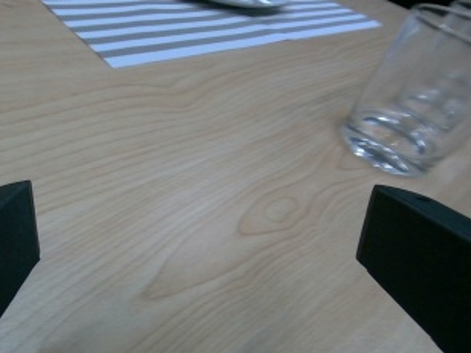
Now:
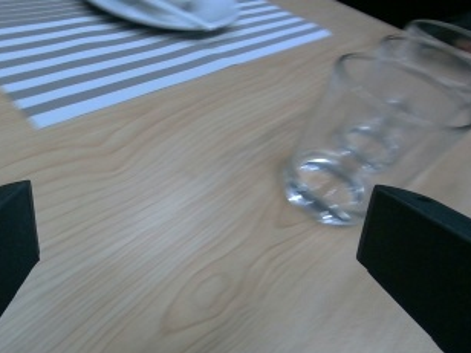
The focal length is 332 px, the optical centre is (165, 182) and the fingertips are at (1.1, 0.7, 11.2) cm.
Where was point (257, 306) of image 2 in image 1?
[325, 227]
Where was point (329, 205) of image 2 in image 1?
[389, 157]
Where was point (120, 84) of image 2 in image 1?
[184, 43]
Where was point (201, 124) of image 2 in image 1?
[261, 81]
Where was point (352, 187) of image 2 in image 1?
[413, 142]
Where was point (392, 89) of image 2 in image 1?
[450, 67]
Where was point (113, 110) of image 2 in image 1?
[180, 62]
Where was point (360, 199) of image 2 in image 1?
[422, 152]
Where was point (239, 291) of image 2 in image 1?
[307, 212]
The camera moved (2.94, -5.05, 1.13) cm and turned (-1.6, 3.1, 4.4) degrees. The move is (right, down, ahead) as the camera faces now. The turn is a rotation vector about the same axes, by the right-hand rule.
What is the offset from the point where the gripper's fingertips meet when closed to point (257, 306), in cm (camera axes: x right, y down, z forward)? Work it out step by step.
Match in image 1: (325, 227)
Lens distortion: small
Without the rotation = (325, 227) rotated by (1.6, -3.1, -4.4) degrees = (306, 205)
Disparity in y = 205 - 306 = -101 px
Pixels from centre = 205 - 182 = 23 px
Depth = (focal length · move down - pixels from centre · move ahead) / disparity = (332 · (-5.05) - 23 · 1.13) / (-101) = (-1676.6 - 25.99) / (-101) = -1702.59 / (-101) = 16.9 cm
Right of the camera = (x - centre x) · depth / focal length = (257 - 165) · 16.9 / 332 = 4.7 cm
Down from the camera = (y - centre y) · depth / focal length = (306 - 182) · 16.9 / 332 = 6.3 cm
From the fingertips = (right, down, depth) - fingertips = (4.7, 6.3, 16.9) - (1.1, 0.7, 11.2) = (3.6, 5.6, 5.7) cm
Is that point where the fingertips would close? no
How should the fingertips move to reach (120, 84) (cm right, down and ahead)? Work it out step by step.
Match in image 1: (184, 43)
Lens distortion: small
Without the rotation = (184, 43) rotated by (1.6, -3.1, -4.4) degrees = (155, 32)
Disparity in y = 32 - 84 = -52 px
Pixels from centre = 32 - 182 = -150 px
Depth = (focal length · move down - pixels from centre · move ahead) / disparity = (332 · (-5.05) - (-150) · 1.13) / (-52) = (-1676.6 - (-169.5)) / (-52) = -1507.1 / (-52) = 29.0 cm
Right of the camera = (x - centre x) · depth / focal length = (120 - 165) · 29.0 / 332 = -3.9 cm
Down from the camera = (y - centre y) · depth / focal length = (84 - 182) · 29.0 / 332 = -8.6 cm
From the fingertips = (right, down, depth) - fingertips = (-3.9, -8.6, 29.0) - (1.1, 0.7, 11.2) = (-5.0, -9.3, 17.8) cm
Is that point where the fingertips would close? no
